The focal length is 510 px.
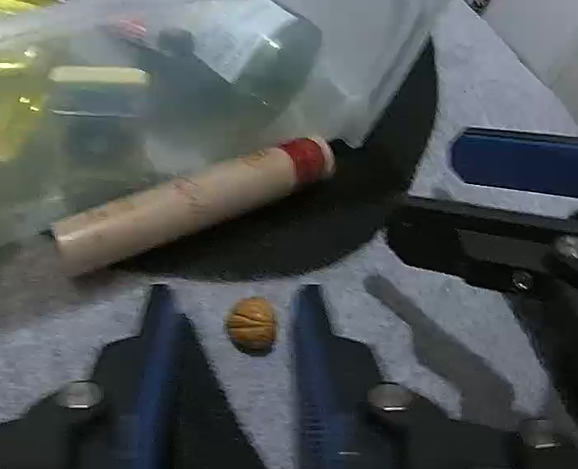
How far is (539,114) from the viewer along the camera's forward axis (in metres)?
0.22

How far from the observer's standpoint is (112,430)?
0.240 ft

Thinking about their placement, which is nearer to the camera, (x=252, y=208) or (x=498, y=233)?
(x=498, y=233)

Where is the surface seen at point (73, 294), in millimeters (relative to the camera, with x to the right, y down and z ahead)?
(-55, 16, 121)

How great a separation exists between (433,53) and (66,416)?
0.648 feet

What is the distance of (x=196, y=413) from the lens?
0.383 feet

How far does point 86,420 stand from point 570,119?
0.822 feet

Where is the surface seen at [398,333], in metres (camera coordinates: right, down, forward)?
(0.032, 0.029, 0.144)

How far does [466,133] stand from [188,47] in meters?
0.10

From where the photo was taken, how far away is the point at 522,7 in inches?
46.33

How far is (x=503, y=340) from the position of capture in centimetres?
15.4

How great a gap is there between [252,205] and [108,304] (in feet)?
0.15

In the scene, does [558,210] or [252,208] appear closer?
[252,208]

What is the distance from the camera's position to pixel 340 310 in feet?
0.47

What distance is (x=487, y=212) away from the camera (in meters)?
0.11

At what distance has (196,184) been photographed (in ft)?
0.42
